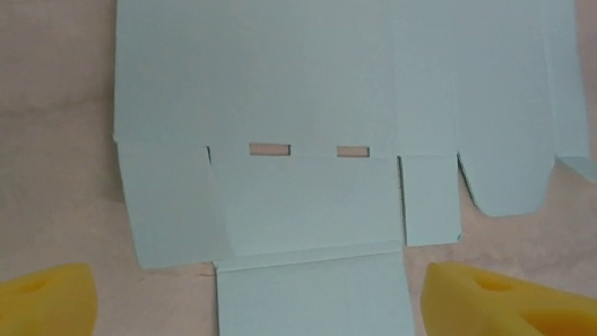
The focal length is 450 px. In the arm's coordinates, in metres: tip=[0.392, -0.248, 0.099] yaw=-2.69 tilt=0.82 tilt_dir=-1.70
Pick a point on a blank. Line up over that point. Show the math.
Blank: at (318, 38)
Spot straight below the gripper: (145, 256)
Offset right in the image ≈ 0.076 m
Offset up in the image ≈ 0.095 m
Image right, in the arm's axes = (cos(yaw), sin(yaw)) = (cos(-2.69), sin(-2.69)) = (-0.900, -0.436)
Image up, in the arm's axes = (-sin(yaw), cos(yaw)) = (0.436, -0.900)
Move = offset right * image right + offset up * image up = 0.076 * (-0.900, -0.436) + 0.095 * (0.436, -0.900) = (-0.027, -0.119) m
Goal = tip + move = (0.392, -0.248) + (-0.027, -0.119) = (0.365, -0.367) m
Length of the move = sqrt((-0.027)^2 + (-0.119)^2) = 0.122 m
Lined up before the move (within 0.02 m)? 0.122 >= 0.02, so no
